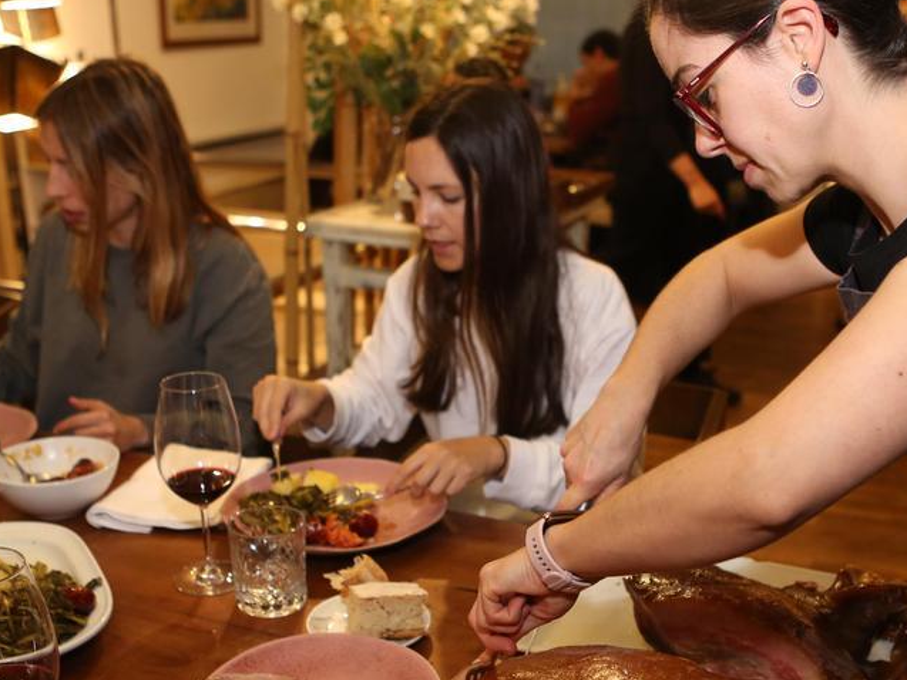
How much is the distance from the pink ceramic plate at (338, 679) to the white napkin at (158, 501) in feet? I get 1.5 feet.
